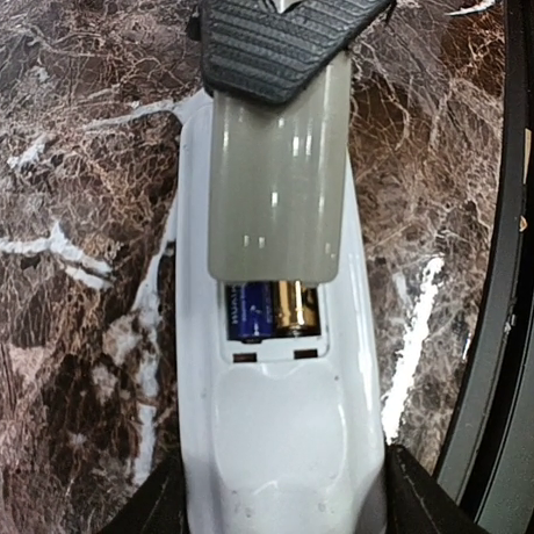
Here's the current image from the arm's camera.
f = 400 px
Q1. If a scanner moves across this frame right to left, which of the remote control at (278, 430) or the black rail at (533, 267) gets scanned earlier?
(a) the black rail (b) the remote control
A1. (a)

Q2. Coming at the remote control at (278, 430) from the same side as the black rail at (533, 267): is that the left or right in the camera image?
(a) right (b) left
A2. (a)

